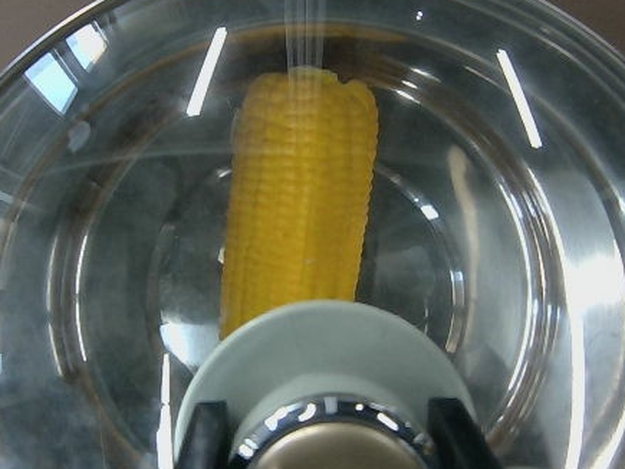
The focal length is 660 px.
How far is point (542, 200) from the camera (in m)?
0.242
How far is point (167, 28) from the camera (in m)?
0.196
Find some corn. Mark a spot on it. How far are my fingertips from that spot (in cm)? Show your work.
Where the fingertips would meet: pixel (326, 435), depth ≈ 16.0 cm
Corn: pixel (302, 206), depth ≈ 22.2 cm
Ahead = object depth - fingertip depth = 22.2 - 16.0 = 6.2 cm
Right of the fingertips ≈ -0.4 cm
Down from the fingertips ≈ -5.3 cm
Distance = √(ahead² + right² + down²) = √(6.2² + (-0.4)² + (-5.3)²) = 8.2 cm
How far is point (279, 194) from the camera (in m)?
0.223
